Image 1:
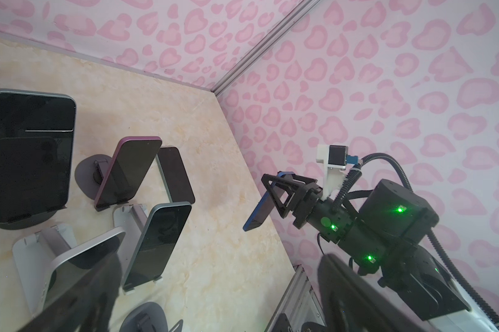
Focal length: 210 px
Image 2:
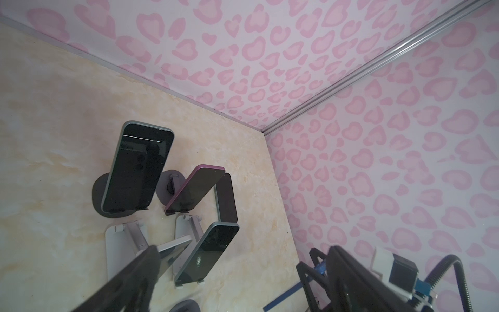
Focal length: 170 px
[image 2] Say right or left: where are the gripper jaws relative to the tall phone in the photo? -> right
